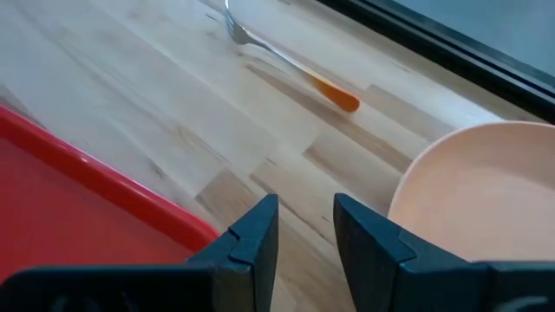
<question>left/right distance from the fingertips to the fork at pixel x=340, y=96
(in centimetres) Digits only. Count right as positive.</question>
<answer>4.5</answer>
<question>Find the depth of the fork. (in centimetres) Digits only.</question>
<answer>27.3</answer>
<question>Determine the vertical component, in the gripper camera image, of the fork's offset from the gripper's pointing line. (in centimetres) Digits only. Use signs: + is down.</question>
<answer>-1.4</answer>
